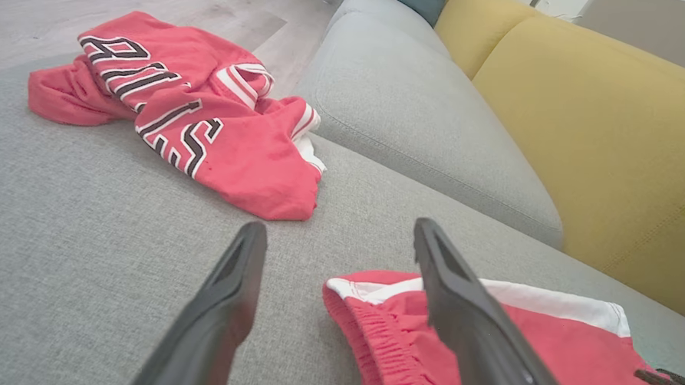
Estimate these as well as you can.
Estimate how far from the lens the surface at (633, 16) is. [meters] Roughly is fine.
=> 1.3 m
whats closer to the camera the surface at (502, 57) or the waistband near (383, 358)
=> the waistband near (383, 358)
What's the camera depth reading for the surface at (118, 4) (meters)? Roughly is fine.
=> 1.4 m
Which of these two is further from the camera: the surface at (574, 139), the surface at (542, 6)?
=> the surface at (542, 6)
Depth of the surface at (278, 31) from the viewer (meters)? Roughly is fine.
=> 2.0 m
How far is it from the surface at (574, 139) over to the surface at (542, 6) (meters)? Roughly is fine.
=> 1.5 m
